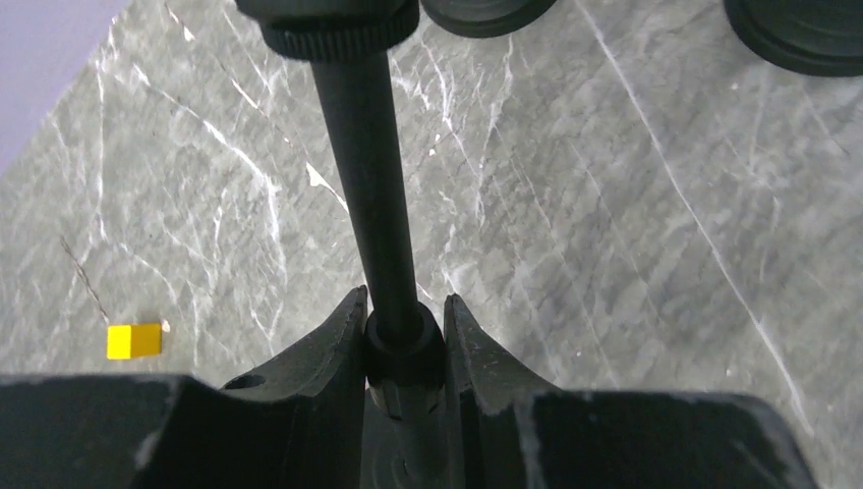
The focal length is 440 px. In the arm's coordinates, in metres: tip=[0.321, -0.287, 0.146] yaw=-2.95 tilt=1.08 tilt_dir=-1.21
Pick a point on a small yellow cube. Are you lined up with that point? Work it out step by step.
Small yellow cube: pixel (133, 338)
Where the gripper would land if it went straight down: (485, 308)
Error right in the picture ≈ -0.270 m
Error up in the picture ≈ -0.024 m
Picture right, in the arm's axes = (cos(yaw), sin(yaw)) = (cos(-2.95), sin(-2.95)) = (-0.982, -0.190)
Picture up, in the arm's axes = (-sin(yaw), cos(yaw)) = (0.190, -0.982)
Move = error right × picture right + error up × picture up = -0.270 × (-0.982, -0.190) + (-0.024) × (0.190, -0.982) = (0.261, 0.075) m
Goal = tip + move = (0.321, -0.287) + (0.261, 0.075) = (0.582, -0.212) m
Length of the move = √(0.261² + 0.075²) = 0.272 m
Lined up (within 0.02 m)? 0.272 ≥ 0.02, so no
